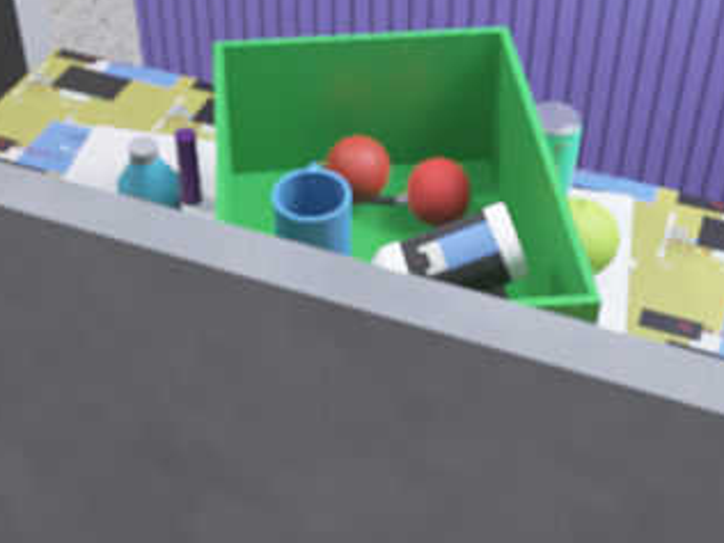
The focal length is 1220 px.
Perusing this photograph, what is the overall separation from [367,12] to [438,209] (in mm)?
443

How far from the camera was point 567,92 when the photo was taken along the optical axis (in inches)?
60.74

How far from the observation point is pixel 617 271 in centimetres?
123.4

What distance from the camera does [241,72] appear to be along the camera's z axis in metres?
1.247

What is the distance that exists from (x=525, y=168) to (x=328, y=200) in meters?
0.203

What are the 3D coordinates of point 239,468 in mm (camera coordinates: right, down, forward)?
(-45, 73, 454)

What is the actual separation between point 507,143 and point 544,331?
2.952ft

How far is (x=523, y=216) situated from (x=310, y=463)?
2.591 feet

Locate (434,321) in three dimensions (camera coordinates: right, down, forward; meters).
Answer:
(0.022, 0.015, 0.368)

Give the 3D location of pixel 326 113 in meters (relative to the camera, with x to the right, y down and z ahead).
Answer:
(-0.037, -0.168, 1.293)

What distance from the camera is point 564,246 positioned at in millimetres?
1038

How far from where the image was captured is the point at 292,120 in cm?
129.5

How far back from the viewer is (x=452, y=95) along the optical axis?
129.3 centimetres

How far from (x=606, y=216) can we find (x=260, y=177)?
1.245 feet

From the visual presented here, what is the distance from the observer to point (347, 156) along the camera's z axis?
124.1cm

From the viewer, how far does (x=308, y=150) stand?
132.4 cm

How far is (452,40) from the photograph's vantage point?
4.085 feet
